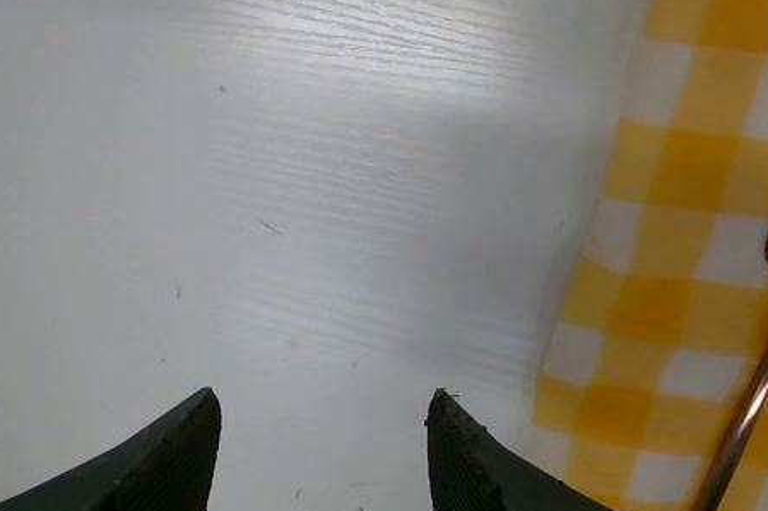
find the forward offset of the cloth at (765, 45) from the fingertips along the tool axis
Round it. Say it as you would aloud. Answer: Twelve centimetres.
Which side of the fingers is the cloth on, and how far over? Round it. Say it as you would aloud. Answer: Right: thirteen centimetres.
